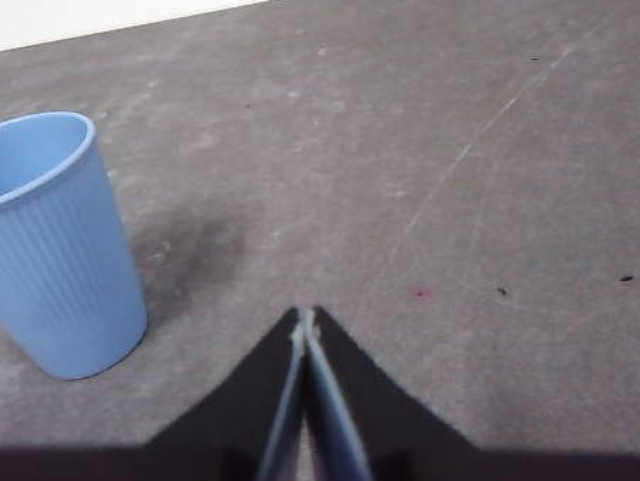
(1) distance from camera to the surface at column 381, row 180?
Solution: The distance from the camera to the surface at column 381, row 180 is 38.3 centimeters.
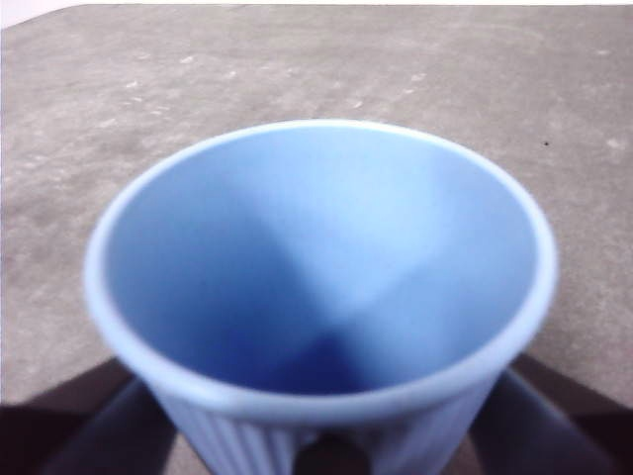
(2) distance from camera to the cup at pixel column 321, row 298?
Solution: The distance from the camera to the cup at pixel column 321, row 298 is 12.6 centimeters.
